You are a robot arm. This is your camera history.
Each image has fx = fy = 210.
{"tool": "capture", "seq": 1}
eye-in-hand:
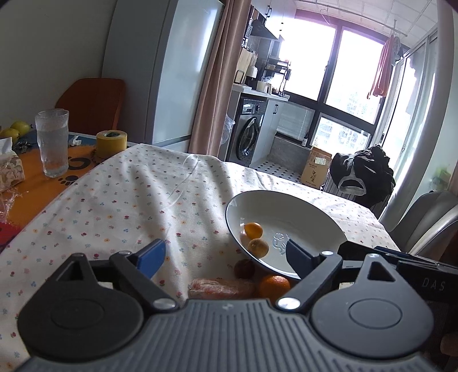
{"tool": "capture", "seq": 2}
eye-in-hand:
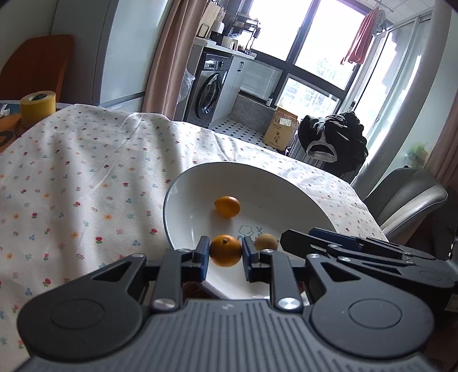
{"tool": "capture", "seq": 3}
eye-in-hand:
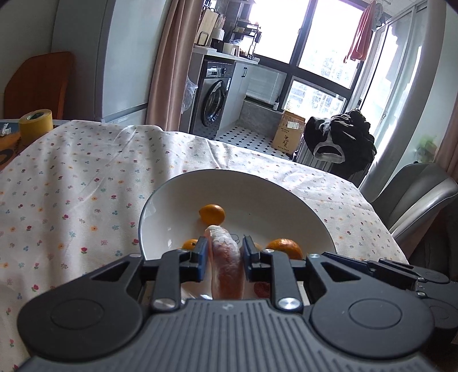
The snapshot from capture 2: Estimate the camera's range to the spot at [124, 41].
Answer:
Its depth is about 63.8cm.
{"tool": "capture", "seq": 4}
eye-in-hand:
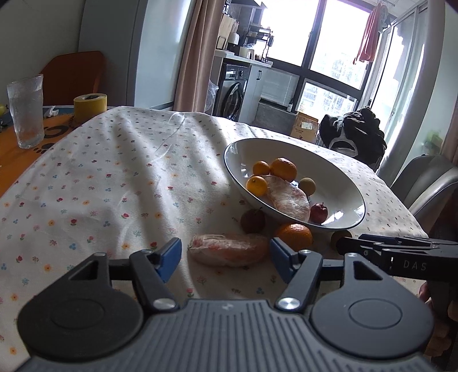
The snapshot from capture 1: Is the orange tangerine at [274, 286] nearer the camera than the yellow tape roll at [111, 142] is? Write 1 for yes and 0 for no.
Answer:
1
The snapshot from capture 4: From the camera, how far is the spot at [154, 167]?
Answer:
Approximately 26.0cm.
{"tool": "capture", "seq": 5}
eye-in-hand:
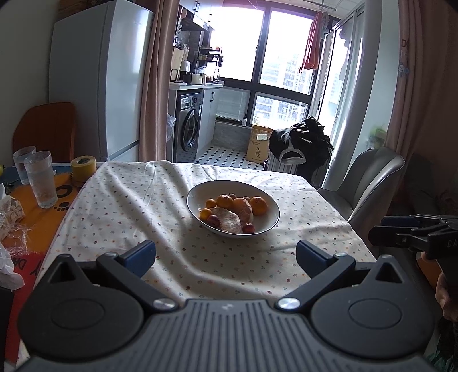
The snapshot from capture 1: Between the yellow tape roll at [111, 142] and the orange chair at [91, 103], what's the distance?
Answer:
Around 67.2cm.
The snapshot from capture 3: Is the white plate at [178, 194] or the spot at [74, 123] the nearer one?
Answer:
The white plate at [178, 194] is in front.
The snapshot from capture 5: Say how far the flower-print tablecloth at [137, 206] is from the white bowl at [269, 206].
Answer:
About 30.0cm apart.
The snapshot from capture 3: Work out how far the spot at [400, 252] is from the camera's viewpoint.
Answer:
The camera is 28.7cm from the spot at [400, 252].
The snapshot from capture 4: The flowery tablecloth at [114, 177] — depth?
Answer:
Roughly 23.8cm from the viewpoint.
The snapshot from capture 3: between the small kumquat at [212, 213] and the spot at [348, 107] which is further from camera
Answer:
The spot at [348, 107] is farther.
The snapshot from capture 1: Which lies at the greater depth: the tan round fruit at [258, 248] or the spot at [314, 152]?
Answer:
The farther one is the spot at [314, 152].
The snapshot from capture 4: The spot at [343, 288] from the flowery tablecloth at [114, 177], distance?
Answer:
Best guess: 25.6cm.
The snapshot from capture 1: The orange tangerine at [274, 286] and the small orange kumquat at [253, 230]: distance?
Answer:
The distance is about 10.0cm.
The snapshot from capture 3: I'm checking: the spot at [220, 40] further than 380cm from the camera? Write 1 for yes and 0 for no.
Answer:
0
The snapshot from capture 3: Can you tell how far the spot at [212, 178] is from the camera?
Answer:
The spot at [212, 178] sits about 26.5cm away.
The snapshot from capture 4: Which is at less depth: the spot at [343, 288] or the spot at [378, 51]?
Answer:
That would be the spot at [343, 288].
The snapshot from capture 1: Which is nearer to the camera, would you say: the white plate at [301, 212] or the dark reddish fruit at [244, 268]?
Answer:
It's the dark reddish fruit.
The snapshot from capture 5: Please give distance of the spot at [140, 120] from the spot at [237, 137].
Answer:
approx 183.1cm
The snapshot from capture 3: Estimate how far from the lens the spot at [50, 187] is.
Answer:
Somewhere near 20.9cm.
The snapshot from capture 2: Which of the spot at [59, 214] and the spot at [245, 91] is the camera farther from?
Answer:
I'd go with the spot at [245, 91].
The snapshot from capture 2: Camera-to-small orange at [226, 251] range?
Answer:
13.2cm, roughly.
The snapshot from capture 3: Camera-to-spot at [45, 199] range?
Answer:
Maybe 19.6cm.
